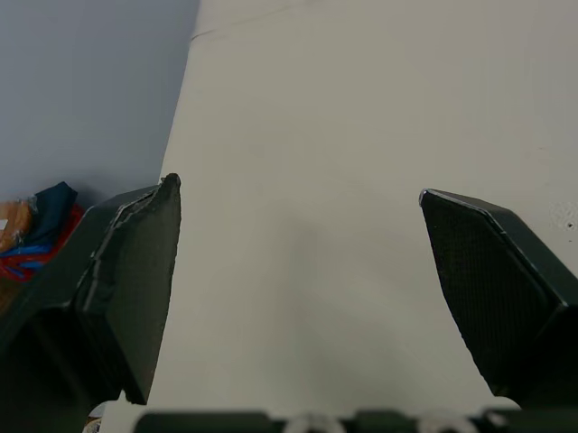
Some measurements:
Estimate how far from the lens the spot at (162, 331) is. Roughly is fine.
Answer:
0.08 m.
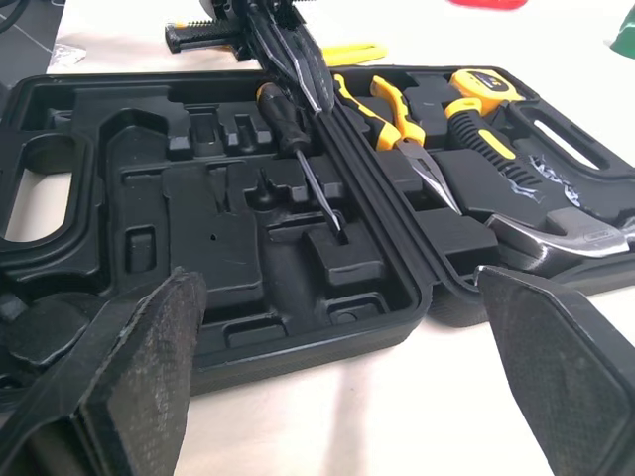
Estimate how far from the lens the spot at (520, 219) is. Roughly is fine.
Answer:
0.21 m.
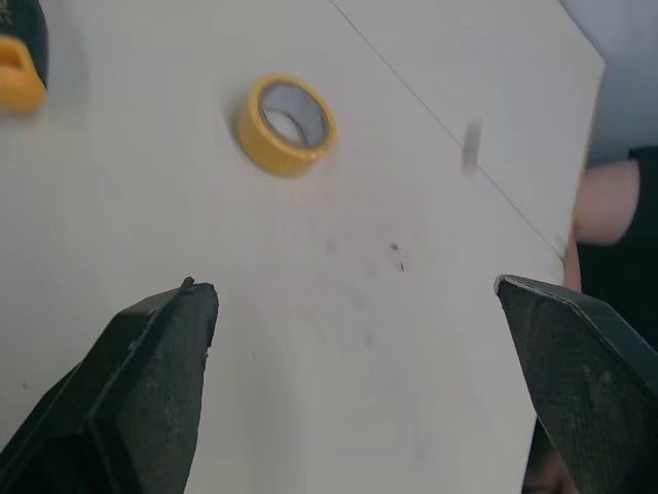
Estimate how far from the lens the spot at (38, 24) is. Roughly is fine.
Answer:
0.14 m.
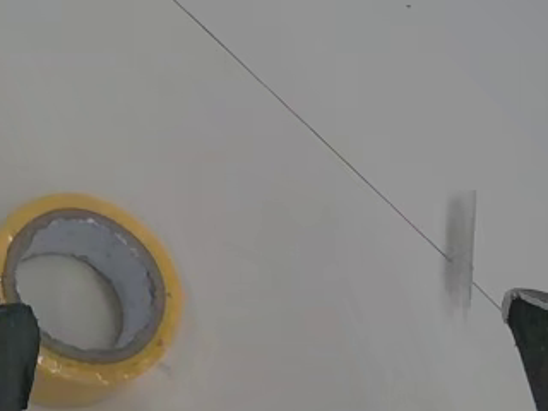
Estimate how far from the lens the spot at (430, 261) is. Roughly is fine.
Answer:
0.24 m.
